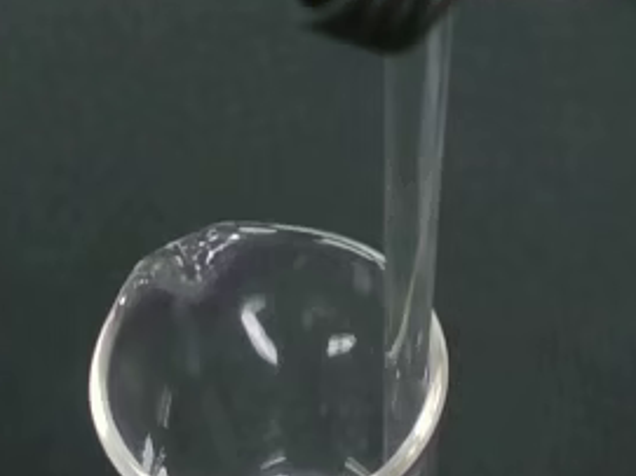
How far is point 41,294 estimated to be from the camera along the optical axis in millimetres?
403

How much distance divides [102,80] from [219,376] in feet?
0.553

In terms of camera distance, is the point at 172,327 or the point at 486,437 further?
the point at 486,437

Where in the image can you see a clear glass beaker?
[271, 467]

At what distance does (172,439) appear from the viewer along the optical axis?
30.8 centimetres

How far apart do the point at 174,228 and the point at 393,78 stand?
0.257 ft

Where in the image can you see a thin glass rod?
[418,188]

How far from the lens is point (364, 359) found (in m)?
0.302

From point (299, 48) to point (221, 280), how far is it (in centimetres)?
17.6

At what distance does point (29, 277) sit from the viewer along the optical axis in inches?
16.02

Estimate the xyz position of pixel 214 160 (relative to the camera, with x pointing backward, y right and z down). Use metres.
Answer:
(-0.431, -0.031, -0.023)

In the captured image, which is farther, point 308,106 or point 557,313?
point 308,106

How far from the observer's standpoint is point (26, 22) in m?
0.472

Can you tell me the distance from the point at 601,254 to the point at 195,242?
15.0 cm

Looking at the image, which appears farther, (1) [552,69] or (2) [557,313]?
(1) [552,69]

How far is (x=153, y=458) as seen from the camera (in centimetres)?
29.5

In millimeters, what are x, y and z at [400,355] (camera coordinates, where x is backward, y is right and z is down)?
(-286, 16, 24)

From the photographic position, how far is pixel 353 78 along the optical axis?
1.477 feet

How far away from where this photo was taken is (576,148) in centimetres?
42.8
